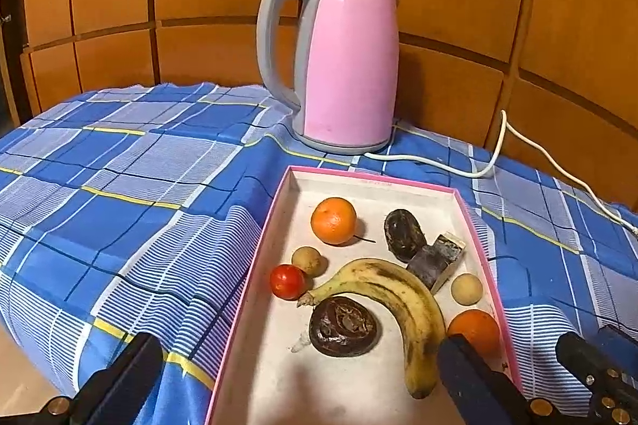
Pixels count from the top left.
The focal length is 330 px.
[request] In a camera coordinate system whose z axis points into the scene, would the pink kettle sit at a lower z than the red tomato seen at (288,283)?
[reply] no
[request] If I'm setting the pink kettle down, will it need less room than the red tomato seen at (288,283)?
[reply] no
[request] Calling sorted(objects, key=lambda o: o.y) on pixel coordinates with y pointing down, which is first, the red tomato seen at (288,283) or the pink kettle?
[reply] the pink kettle
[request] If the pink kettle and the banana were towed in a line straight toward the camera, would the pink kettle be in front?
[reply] no
